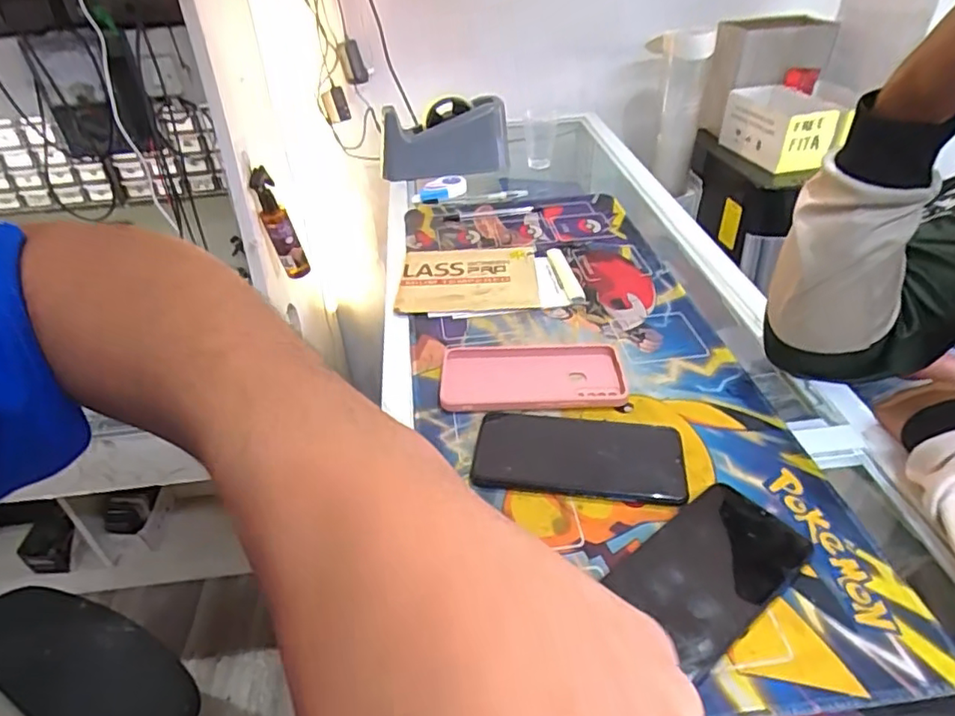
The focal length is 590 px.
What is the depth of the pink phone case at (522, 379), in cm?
53.2
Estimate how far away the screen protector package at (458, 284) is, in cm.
67.5
